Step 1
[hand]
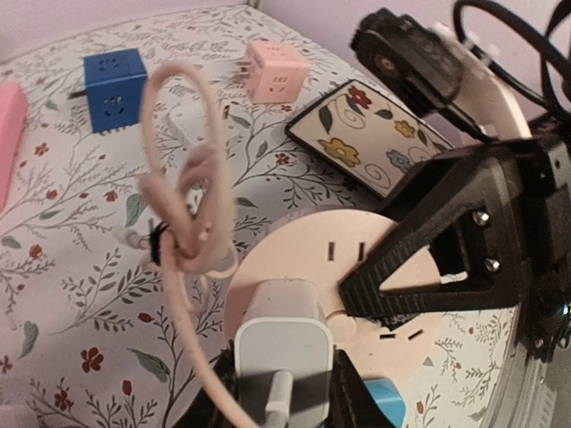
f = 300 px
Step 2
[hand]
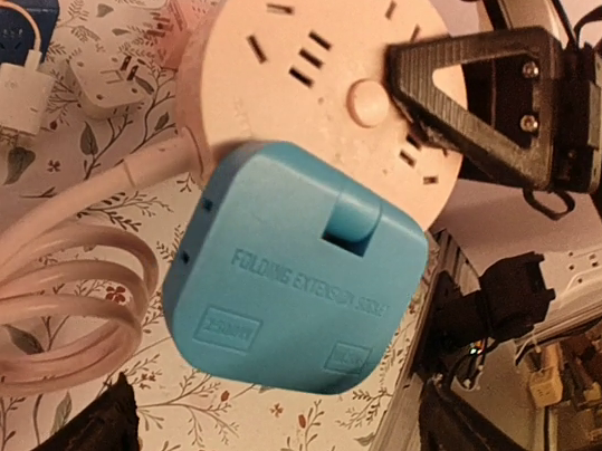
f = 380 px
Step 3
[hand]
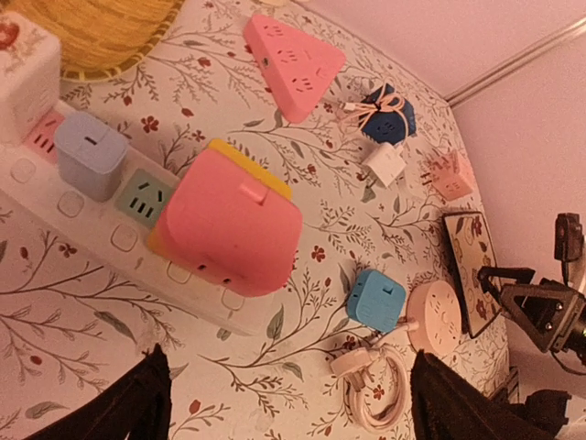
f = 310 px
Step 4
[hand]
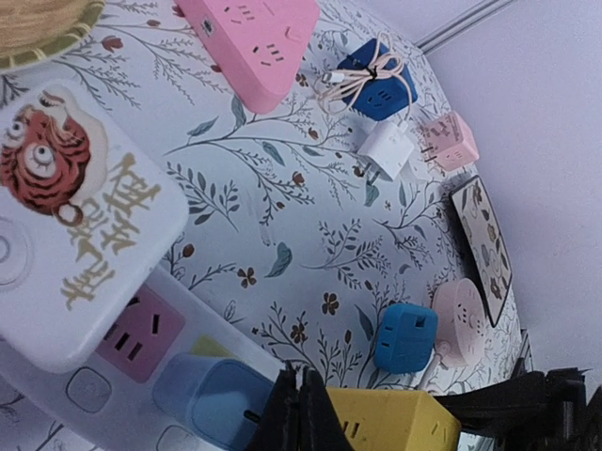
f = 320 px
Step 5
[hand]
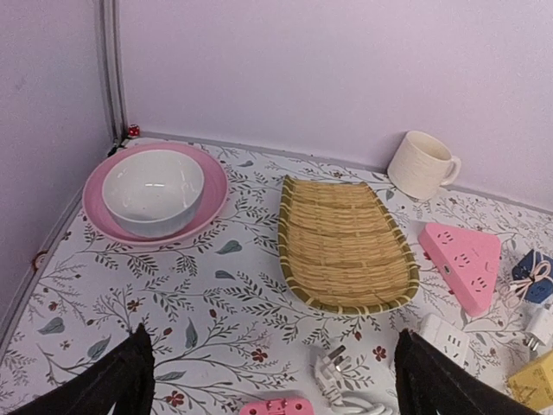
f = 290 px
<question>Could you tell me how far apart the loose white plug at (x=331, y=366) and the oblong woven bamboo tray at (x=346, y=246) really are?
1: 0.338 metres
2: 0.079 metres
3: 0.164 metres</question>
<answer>3</answer>
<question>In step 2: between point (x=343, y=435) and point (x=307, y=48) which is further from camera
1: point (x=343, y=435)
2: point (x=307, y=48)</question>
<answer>1</answer>
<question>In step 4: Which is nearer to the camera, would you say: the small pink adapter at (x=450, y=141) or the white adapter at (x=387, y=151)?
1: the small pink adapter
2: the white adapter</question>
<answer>2</answer>
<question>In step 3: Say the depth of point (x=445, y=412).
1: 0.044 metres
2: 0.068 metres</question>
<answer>2</answer>
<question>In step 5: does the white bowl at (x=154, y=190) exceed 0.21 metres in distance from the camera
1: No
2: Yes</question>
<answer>2</answer>
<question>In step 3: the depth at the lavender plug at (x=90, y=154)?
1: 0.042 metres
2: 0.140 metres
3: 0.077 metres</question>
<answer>2</answer>
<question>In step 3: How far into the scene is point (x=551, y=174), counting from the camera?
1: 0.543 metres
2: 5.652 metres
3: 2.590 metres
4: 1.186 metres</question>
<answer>1</answer>
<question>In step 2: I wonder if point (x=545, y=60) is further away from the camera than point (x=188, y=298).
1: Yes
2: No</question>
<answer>1</answer>
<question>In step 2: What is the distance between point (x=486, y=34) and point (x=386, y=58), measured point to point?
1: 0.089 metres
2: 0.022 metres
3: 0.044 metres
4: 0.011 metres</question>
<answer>3</answer>
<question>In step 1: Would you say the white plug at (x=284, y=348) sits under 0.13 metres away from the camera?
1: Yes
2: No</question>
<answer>1</answer>
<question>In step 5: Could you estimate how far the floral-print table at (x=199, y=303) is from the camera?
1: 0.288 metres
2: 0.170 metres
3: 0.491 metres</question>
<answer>1</answer>
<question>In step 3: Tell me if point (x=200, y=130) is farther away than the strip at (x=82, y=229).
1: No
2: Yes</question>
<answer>2</answer>
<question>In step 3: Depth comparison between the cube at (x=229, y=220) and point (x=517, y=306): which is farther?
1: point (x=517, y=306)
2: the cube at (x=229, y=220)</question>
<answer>1</answer>
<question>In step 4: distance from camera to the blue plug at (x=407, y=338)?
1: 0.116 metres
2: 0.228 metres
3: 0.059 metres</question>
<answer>2</answer>
